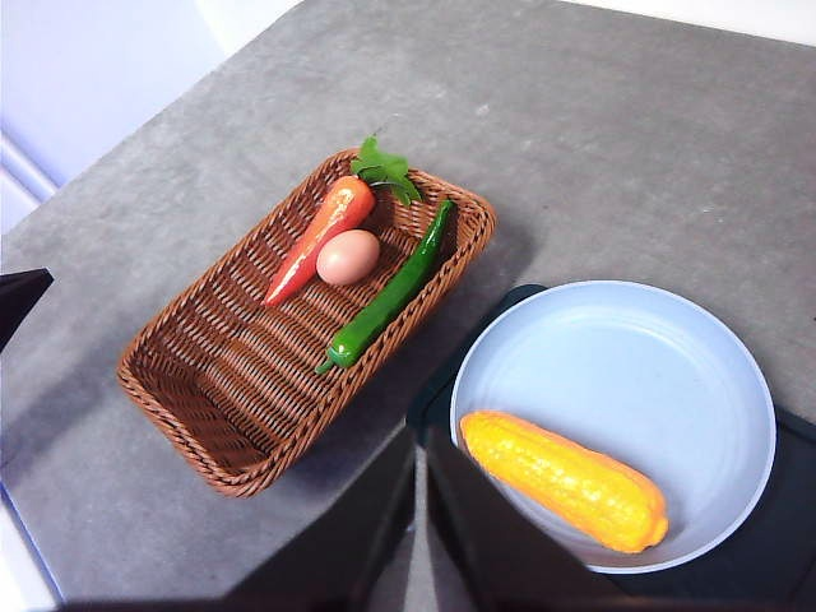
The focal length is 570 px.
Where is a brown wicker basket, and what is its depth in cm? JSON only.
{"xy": [193, 370], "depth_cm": 50.3}
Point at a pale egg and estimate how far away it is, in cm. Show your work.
Pixel: (348, 256)
Edge pixels: (318, 258), (379, 258)
Apparent size = 379 − 318 = 61 px
True size ≈ 5.3 cm
Distance = focal length × true size / apparent size = 570 × 5.3 / 61 = 49.5 cm
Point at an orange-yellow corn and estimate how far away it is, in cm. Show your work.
Pixel: (564, 481)
Edge pixels: (464, 417), (664, 534)
Apparent size = √((664 − 464)² + (534 − 417)²) = 232 px
True size ≈ 13.6 cm
Distance = focal length × true size / apparent size = 570 × 13.6 / 232 = 33.4 cm
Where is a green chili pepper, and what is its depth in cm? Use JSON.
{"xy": [389, 292], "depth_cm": 46.5}
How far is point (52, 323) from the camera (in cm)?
61.2
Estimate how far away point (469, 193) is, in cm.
47.0
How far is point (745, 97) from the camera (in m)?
0.536
